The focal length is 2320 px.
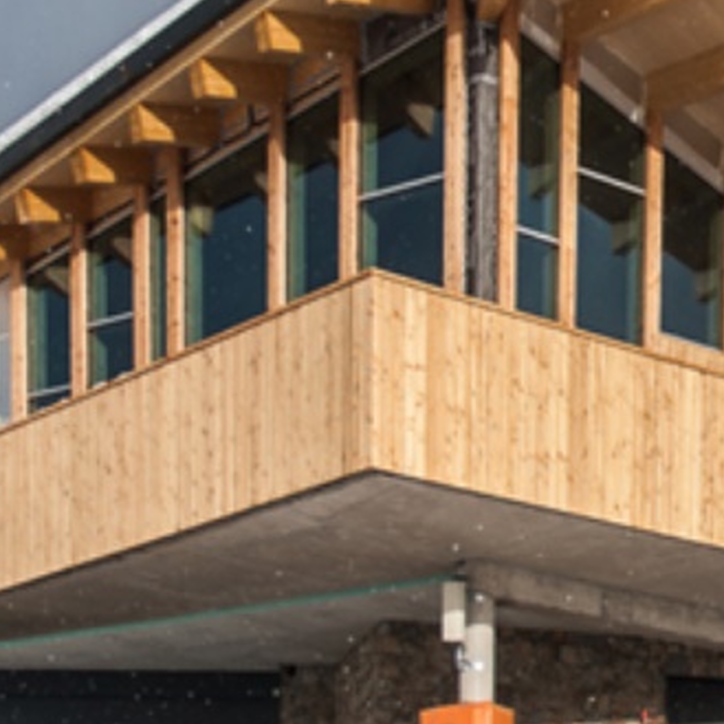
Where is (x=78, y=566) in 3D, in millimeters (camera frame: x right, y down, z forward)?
(-2334, 1680, 19273)

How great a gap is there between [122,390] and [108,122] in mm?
2539

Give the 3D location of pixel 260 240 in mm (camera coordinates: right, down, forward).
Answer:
(-839, -1003, 19216)

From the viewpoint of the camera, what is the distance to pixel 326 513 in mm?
16590

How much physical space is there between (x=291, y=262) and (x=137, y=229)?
244cm

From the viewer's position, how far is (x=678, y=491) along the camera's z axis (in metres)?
17.5

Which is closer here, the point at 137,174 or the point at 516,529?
the point at 516,529

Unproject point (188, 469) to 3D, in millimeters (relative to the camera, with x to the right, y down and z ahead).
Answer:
(-1306, 809, 17552)

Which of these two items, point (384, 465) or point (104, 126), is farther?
point (104, 126)

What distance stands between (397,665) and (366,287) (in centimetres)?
497

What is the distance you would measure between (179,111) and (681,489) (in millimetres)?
5449

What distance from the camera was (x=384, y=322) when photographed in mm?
15455

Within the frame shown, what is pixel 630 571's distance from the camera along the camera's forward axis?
18.7 m

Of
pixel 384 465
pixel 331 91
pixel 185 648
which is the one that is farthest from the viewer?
pixel 185 648

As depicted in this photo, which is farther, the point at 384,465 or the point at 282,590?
the point at 282,590

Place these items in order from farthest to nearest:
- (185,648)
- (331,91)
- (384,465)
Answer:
1. (185,648)
2. (331,91)
3. (384,465)

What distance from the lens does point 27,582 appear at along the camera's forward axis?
20083mm

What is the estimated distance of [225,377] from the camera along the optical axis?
17.1 meters

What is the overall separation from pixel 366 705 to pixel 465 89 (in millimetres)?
5549

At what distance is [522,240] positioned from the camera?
1748 centimetres

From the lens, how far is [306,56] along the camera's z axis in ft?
59.6

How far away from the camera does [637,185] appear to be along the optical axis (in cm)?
1876

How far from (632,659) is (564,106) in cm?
524
